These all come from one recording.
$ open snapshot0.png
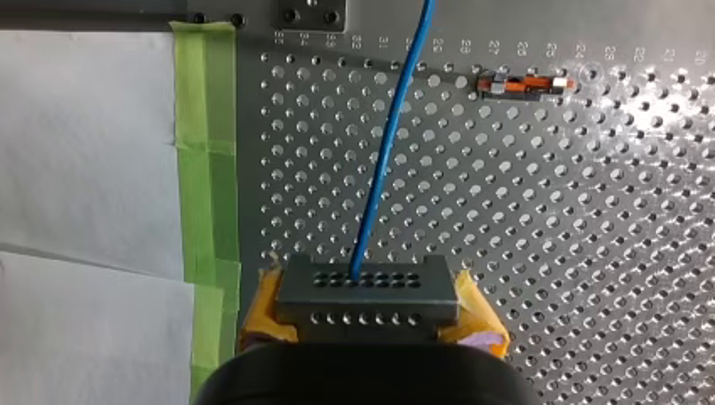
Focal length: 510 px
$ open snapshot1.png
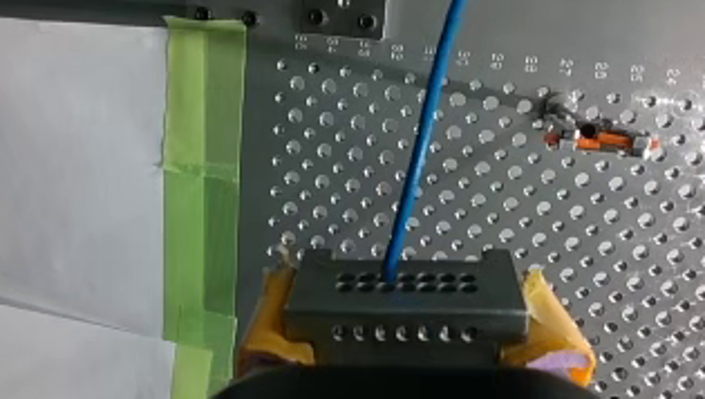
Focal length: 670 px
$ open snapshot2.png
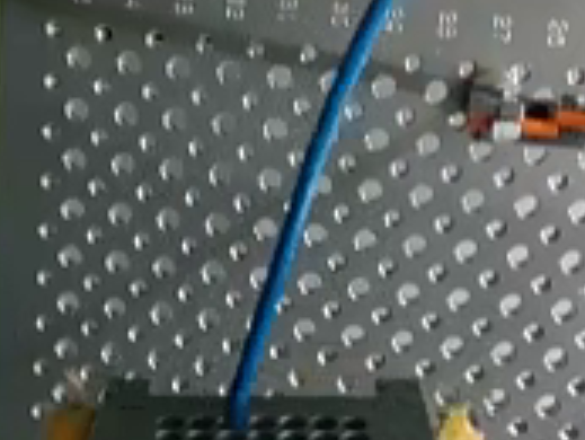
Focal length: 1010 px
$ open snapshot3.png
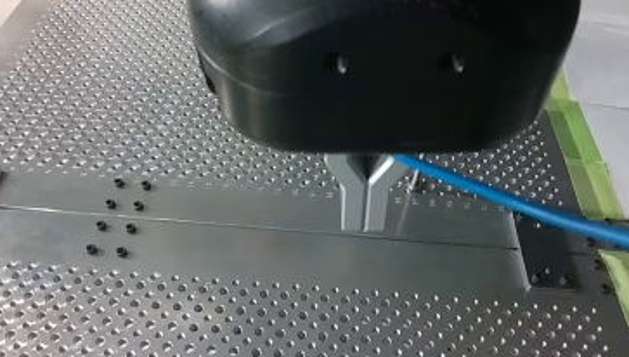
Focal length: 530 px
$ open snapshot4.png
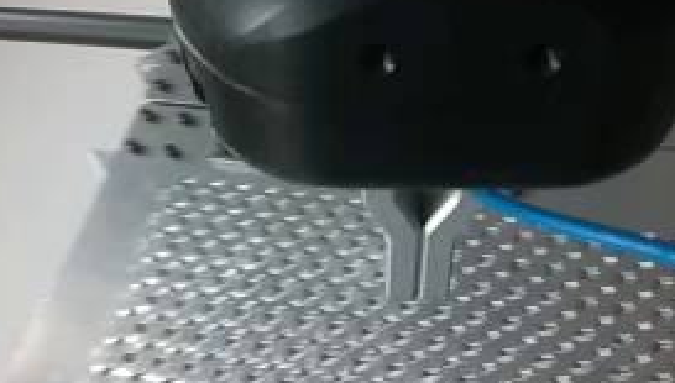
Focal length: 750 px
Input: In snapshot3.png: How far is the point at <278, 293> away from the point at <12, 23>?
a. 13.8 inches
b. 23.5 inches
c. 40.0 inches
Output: b
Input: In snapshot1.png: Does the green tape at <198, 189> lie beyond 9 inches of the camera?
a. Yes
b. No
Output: a
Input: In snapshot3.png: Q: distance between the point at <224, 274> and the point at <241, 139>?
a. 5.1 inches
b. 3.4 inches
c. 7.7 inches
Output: c
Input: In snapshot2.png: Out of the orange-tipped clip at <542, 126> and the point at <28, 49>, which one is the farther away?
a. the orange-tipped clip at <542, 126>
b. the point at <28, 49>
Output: b
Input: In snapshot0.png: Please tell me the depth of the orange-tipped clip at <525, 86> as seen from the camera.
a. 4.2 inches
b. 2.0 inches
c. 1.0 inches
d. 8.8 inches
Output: d
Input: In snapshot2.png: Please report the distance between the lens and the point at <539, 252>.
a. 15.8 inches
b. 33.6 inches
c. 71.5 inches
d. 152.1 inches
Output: a
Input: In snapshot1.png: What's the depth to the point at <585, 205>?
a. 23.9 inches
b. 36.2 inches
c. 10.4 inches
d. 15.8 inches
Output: d
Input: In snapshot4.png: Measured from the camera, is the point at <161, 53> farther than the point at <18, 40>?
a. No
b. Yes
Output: a
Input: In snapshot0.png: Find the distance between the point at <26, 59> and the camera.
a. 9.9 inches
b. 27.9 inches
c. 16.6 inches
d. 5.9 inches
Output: c
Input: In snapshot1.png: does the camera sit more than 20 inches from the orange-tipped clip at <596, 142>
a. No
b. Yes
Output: a
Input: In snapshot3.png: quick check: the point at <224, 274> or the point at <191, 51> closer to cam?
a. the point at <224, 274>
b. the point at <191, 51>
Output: a
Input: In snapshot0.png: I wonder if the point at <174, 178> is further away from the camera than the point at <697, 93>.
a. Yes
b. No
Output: a
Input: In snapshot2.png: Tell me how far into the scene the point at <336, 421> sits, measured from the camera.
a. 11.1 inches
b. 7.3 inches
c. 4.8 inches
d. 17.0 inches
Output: c
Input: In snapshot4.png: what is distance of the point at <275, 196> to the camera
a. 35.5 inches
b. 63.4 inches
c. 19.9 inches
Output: c
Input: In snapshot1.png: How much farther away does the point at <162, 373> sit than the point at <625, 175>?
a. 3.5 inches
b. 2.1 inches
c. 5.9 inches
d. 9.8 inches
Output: a
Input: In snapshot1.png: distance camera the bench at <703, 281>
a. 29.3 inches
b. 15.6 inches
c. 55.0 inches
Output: b
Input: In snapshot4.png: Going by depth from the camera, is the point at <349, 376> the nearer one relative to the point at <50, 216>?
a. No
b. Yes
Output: b
